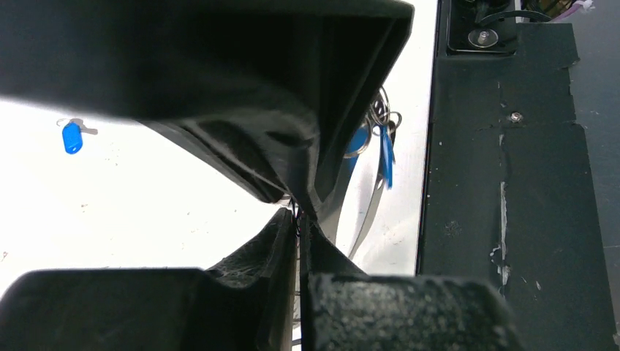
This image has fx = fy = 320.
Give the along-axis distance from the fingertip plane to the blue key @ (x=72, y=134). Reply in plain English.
The fingertips would draw even with the blue key @ (x=72, y=134) after a forward move of 21.1 cm.
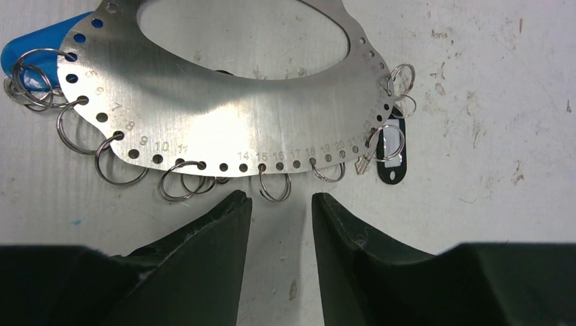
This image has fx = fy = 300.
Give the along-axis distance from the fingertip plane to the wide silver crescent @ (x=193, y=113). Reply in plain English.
The fingertips would draw even with the wide silver crescent @ (x=193, y=113) after a forward move of 2.8 cm.
